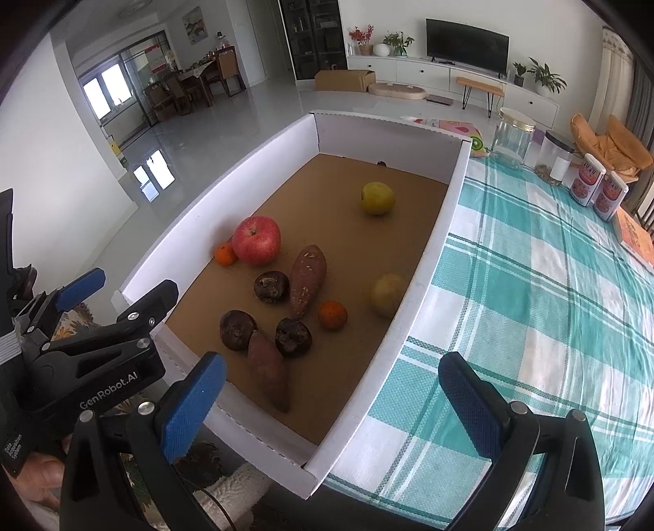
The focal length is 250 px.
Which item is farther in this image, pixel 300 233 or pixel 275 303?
pixel 300 233

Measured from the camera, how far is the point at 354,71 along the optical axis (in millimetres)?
2017

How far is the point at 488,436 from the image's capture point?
60 millimetres

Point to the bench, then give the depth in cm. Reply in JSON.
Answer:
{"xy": [531, 286], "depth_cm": 27.6}

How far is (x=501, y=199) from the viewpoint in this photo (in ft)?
1.224

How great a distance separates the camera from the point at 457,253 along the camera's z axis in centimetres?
32.2

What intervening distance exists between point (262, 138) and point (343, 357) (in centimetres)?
210.6

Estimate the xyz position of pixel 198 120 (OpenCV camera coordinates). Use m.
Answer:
(-1.836, -2.217, 2.595)

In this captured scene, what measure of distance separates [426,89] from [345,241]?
9.034ft

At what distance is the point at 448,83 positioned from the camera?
177.5cm

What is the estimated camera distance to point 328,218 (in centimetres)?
37.6

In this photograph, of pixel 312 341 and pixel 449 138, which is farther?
pixel 449 138

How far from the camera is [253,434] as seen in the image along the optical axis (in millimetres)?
147

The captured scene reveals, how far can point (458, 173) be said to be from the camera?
0.265 metres

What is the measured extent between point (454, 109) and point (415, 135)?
221.3 cm

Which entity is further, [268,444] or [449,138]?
[449,138]

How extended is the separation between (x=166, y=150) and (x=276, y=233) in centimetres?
309.3

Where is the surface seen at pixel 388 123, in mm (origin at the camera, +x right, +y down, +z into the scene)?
(98, -268, 360)
